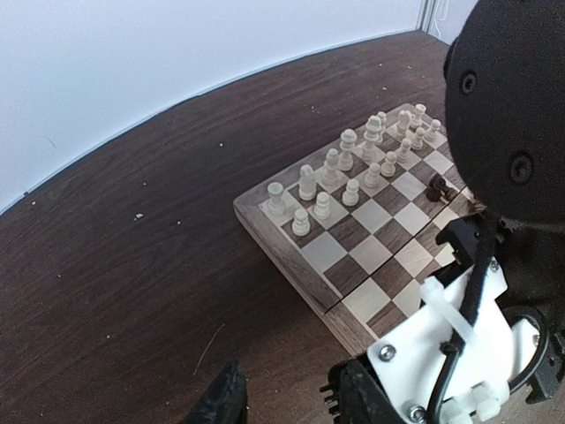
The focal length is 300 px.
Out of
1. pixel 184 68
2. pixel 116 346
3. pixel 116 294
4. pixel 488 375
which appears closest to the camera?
pixel 488 375

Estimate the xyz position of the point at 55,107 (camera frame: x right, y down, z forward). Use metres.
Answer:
(-0.346, -0.166, 0.321)

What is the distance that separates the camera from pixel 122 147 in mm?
382

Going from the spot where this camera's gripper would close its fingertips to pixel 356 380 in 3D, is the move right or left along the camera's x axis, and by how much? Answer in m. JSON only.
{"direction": "right", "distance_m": 0.018}

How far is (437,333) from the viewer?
0.09 meters

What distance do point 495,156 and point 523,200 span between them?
1.1cm

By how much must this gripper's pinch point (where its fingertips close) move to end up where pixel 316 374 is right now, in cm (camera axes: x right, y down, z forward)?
(2.1, 7.7, 13.7)

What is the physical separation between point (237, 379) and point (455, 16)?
857mm

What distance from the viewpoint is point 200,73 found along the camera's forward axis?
443 mm

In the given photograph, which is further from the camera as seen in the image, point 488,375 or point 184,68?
point 184,68

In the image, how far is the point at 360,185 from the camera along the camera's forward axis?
0.991 feet

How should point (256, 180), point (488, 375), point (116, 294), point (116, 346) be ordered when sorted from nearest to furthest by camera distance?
point (488, 375), point (116, 346), point (116, 294), point (256, 180)

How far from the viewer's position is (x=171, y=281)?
10.85 inches

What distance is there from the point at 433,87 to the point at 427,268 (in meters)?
0.37

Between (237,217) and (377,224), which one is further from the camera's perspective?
(237,217)

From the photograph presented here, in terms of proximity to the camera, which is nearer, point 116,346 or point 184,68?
point 116,346

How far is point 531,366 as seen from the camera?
0.08 m

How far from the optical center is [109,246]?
0.974 ft

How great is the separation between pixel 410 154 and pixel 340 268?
0.17 m

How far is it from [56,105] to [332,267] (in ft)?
1.44

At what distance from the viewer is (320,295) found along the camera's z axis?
0.24 metres

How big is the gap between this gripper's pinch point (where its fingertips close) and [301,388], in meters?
0.16

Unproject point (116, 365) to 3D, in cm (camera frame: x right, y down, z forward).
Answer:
(-16.6, 13.8, 22.9)

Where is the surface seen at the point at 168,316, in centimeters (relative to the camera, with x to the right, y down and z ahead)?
(-11.6, 9.1, 25.6)

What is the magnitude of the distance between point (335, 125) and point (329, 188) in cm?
13.3

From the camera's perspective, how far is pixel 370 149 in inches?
12.21

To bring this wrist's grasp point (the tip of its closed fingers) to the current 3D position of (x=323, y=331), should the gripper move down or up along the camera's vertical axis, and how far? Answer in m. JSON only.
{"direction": "down", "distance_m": 0.045}
